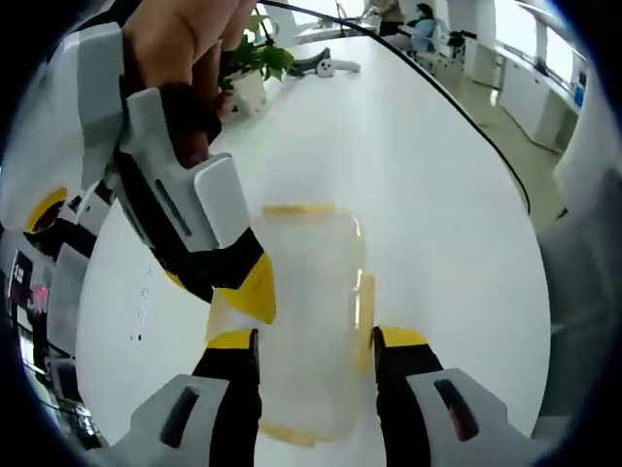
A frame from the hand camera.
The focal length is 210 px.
What is the depth value of the surface at [460, 197]?
~8.4in
Out of the surface at [278, 113] and the surface at [279, 239], which is closer in?
the surface at [279, 239]
Please give distance of the surface at [279, 239] from the surface at [206, 130].
~7.2in
Which of these is closer to the viewer: the surface at [351, 100] or the surface at [416, 305]?
the surface at [416, 305]
Which of the surface at [437, 277] and the surface at [206, 130] is at the greater distance from the camera?
the surface at [437, 277]
Compute the norm of the vector from the surface at [460, 197] to the surface at [416, 305].
~6.0in
